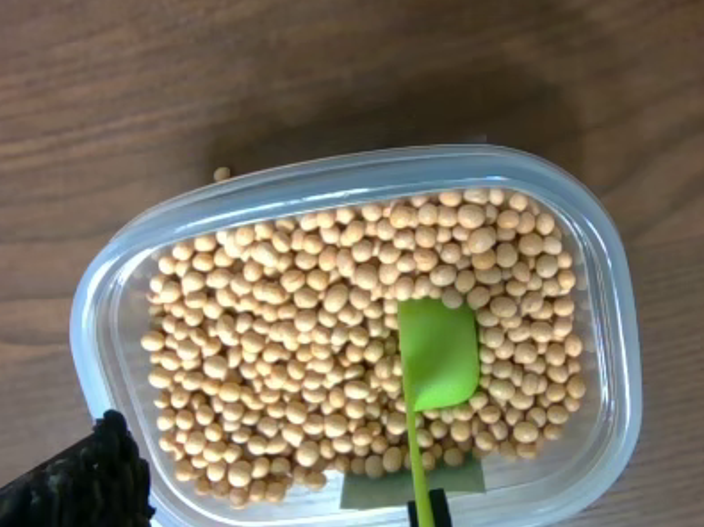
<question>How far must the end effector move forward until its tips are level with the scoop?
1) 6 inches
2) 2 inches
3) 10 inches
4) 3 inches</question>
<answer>4)</answer>
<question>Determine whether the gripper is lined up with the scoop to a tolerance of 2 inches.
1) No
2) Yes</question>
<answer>2)</answer>
